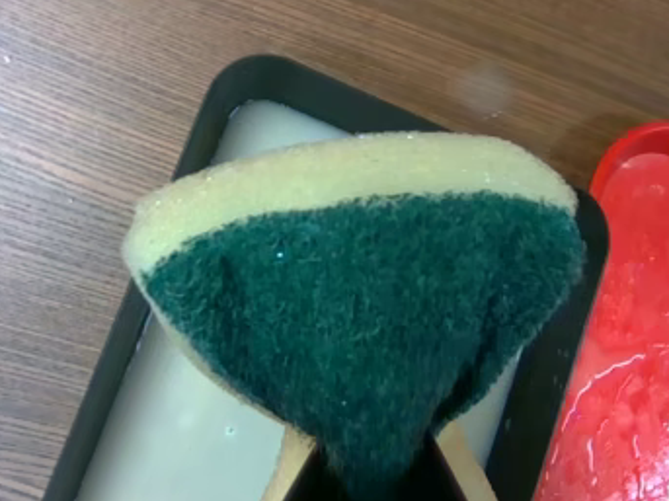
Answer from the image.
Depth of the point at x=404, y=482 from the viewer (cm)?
8.1cm.
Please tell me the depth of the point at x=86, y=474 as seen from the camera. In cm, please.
27.2cm.
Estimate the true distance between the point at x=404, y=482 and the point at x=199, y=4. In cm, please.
26.7cm.
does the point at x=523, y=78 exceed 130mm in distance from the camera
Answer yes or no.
Yes.
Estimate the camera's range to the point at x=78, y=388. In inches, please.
10.9in.
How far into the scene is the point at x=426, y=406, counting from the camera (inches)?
3.2in.
